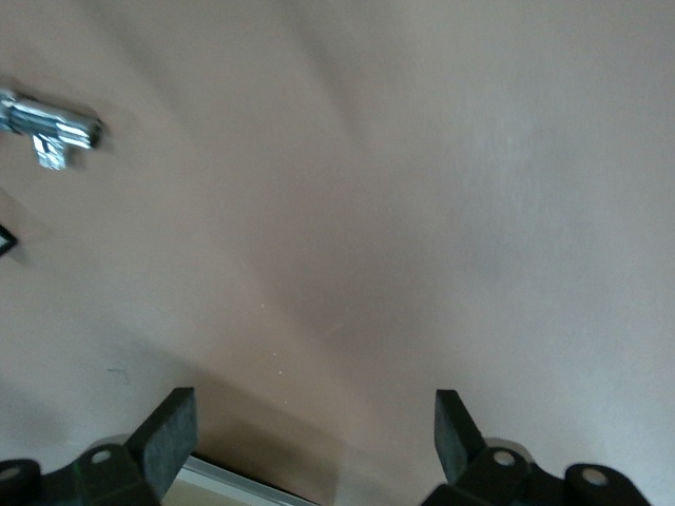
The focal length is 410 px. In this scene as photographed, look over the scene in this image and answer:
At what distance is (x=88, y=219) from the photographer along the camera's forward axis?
30.3cm

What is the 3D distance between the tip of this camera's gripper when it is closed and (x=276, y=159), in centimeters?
15.9

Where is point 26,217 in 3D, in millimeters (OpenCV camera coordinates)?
(-239, -30, 309)

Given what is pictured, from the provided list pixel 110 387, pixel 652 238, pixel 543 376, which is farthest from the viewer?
pixel 110 387

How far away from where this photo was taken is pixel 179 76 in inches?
9.21

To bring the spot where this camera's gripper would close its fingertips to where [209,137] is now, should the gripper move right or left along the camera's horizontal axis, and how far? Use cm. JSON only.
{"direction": "left", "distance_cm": 7.2}

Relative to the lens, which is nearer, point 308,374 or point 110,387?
point 308,374

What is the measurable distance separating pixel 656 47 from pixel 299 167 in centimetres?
19.7

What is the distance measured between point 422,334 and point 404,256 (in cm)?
8.1

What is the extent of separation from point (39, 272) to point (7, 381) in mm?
200

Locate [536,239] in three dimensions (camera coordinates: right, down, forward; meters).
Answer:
(0.131, -0.012, 0.272)

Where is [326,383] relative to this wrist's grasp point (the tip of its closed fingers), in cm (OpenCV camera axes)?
(-0.3, 5.7, 22.4)

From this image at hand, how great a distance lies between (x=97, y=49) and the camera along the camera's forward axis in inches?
9.05

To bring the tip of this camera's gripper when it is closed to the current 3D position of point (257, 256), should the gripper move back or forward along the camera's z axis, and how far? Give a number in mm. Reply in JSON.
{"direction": "forward", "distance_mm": 142}

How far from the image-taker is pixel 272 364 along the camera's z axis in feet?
1.250

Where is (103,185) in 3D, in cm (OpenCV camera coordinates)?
(-16.6, -5.1, 28.3)

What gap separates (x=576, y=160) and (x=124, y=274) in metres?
0.337

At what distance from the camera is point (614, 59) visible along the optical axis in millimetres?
205

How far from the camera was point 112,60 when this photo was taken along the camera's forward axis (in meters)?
0.232

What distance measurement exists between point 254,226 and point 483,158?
0.158m

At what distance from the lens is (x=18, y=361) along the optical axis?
0.425 meters

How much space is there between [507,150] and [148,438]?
0.227m

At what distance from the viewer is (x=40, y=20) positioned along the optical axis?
22.4 cm

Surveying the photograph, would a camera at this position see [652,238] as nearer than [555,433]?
Yes

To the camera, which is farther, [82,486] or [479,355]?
[479,355]

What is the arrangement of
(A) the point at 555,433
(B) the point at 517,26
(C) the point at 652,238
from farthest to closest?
(A) the point at 555,433, (C) the point at 652,238, (B) the point at 517,26

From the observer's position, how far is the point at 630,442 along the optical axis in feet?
1.288
